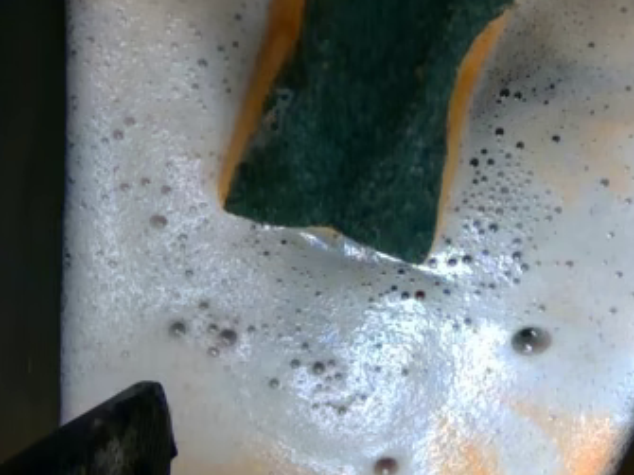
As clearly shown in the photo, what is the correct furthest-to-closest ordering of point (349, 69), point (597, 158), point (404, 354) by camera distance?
point (404, 354) → point (597, 158) → point (349, 69)

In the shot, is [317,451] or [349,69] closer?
[349,69]

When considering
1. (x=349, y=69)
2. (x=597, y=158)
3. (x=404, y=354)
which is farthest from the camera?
(x=404, y=354)

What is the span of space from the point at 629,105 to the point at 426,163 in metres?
0.063

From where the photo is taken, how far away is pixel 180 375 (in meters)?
0.204

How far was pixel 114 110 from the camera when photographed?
16.6 centimetres

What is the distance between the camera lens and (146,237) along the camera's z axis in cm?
18.2

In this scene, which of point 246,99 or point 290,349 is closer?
point 246,99

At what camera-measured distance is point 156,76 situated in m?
0.160

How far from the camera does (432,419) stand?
0.205 m

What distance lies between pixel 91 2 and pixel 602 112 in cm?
13.1

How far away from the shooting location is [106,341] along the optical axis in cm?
19.9

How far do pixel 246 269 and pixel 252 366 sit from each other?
35mm

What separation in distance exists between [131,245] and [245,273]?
0.105ft

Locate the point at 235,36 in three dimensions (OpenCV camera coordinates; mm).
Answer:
(-20, -50, 154)

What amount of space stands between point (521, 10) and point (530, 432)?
0.459ft

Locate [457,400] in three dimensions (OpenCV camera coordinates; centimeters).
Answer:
(4.6, 5.4, 20.1)

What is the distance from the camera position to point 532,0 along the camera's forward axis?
0.467ft

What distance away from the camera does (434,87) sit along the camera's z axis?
130mm

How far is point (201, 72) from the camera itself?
0.159 metres

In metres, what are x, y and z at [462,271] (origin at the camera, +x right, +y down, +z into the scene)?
(0.043, 0.010, 0.179)

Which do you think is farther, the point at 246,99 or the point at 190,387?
the point at 190,387
